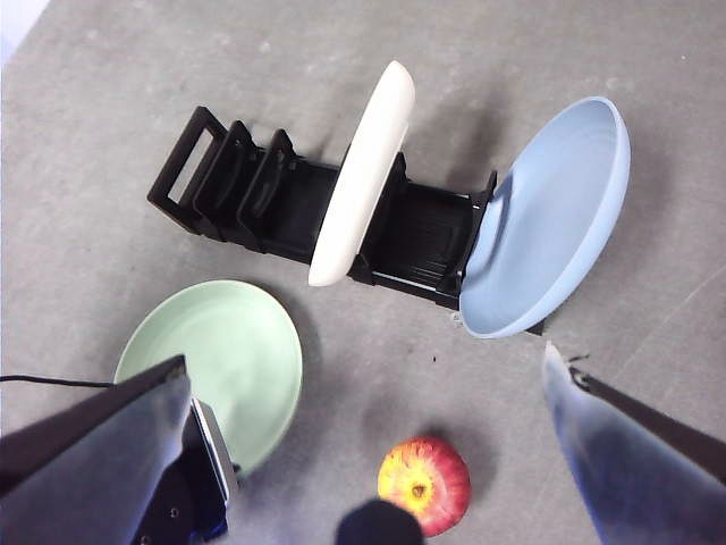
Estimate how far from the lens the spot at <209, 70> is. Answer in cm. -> Around 67.8 centimeters.
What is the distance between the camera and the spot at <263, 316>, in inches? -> I'd say 20.3 inches.
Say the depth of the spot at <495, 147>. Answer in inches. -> Estimated at 21.3 inches.
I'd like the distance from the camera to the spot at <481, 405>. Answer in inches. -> The camera is 17.6 inches from the spot at <481, 405>.
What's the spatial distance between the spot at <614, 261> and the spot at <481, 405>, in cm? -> Roughly 17.8 centimeters.
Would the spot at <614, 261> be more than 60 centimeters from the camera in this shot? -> nope
